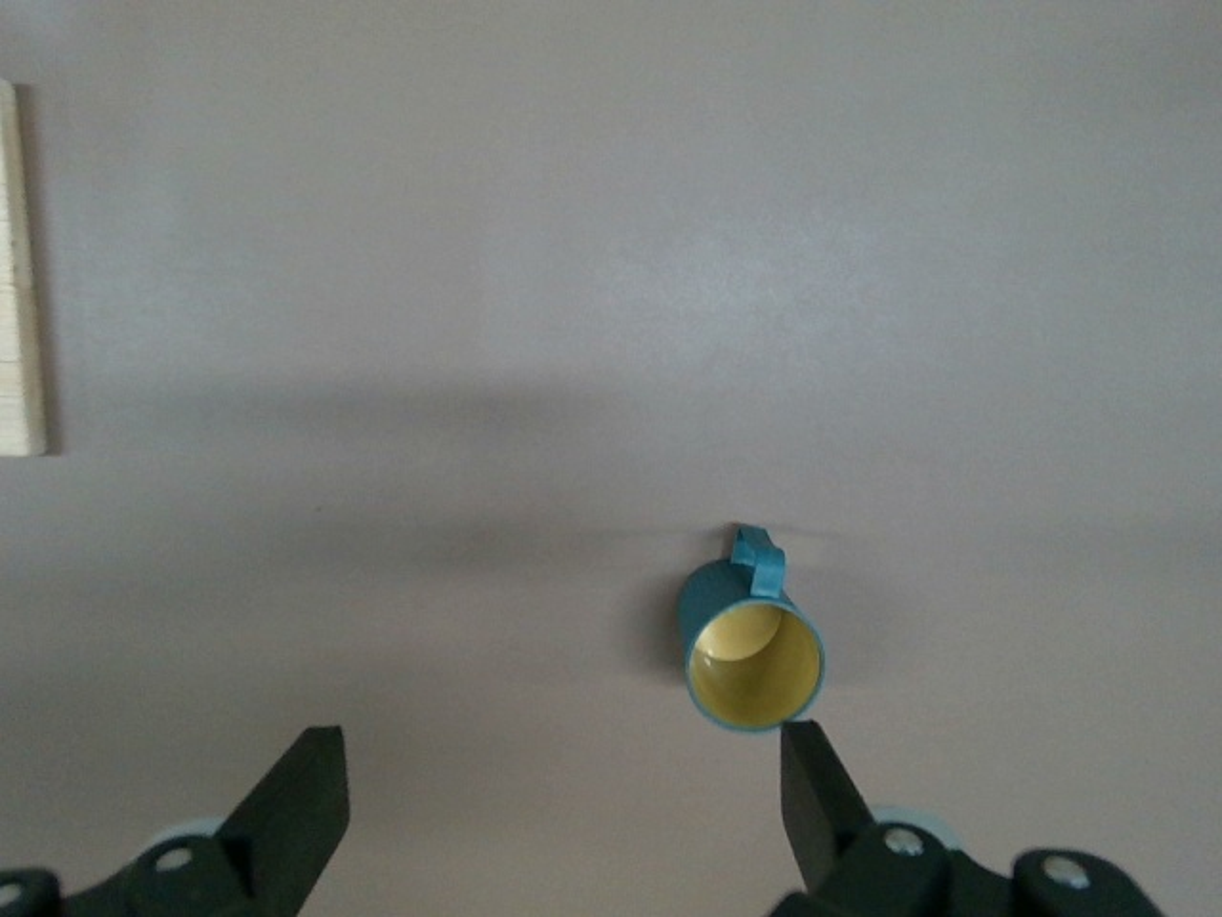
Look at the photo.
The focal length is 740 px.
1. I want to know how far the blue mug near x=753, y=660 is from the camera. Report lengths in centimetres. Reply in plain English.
Somewhere near 50.6 cm.
